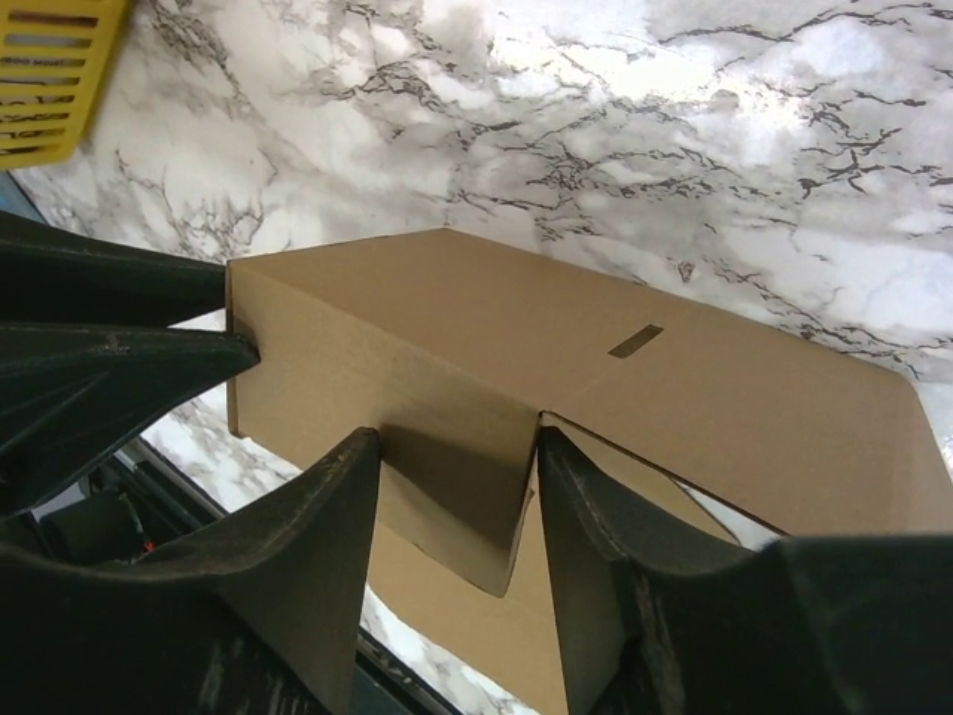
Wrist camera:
<question>From what you can see on screen, is the brown cardboard paper box at 448,341 up or down from the yellow basket at 57,40?</question>
<answer>down</answer>
<question>As pictured, is the yellow basket at 57,40 to the right or the left of the gripper fingers?</question>
<answer>left</answer>
<question>left or right: which way does the yellow basket at 57,40 go to reach the brown cardboard paper box at 448,341?</question>
<answer>right</answer>
<question>Does moving the brown cardboard paper box at 448,341 to where the yellow basket at 57,40 is mean moving it farther from the camera or closer to the camera?</question>
<answer>farther</answer>
